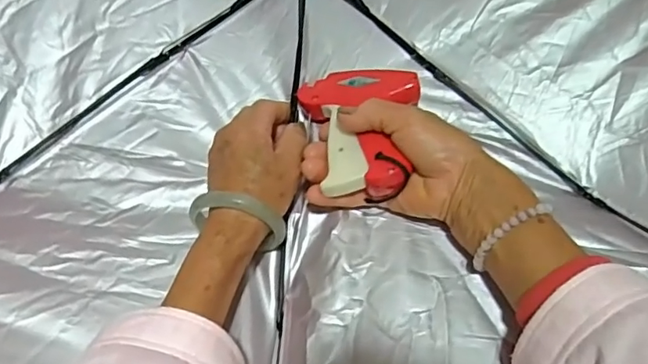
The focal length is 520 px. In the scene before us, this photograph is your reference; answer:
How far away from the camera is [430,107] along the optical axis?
1.442 ft

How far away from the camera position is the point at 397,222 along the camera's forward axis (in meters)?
0.401

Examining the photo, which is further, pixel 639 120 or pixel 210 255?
pixel 639 120

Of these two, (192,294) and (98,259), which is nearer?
(192,294)

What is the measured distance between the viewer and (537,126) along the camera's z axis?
1.387 feet

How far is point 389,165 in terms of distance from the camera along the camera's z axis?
372 millimetres

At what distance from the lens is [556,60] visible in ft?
1.404

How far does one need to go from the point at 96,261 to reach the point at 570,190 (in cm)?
36.4

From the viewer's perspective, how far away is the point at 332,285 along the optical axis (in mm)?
378

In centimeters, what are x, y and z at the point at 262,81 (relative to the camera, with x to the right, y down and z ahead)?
(-5.4, -8.9, 46.6)

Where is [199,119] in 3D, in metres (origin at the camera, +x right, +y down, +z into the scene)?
(-0.106, -0.054, 0.452)

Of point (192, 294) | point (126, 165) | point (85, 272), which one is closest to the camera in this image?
point (192, 294)

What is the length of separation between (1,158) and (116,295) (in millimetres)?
158

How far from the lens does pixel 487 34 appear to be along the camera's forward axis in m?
0.447

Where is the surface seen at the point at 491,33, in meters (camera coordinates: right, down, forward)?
(0.144, -0.128, 0.447)

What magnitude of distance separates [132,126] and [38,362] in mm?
194

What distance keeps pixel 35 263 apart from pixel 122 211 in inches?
2.73

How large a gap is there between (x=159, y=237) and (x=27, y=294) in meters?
0.094

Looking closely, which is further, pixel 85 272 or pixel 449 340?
pixel 85 272

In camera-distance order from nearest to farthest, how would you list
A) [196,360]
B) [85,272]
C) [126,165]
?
[196,360], [85,272], [126,165]

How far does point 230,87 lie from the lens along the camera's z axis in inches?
18.27

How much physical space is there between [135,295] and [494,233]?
252mm

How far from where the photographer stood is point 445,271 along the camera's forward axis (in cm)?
37.4
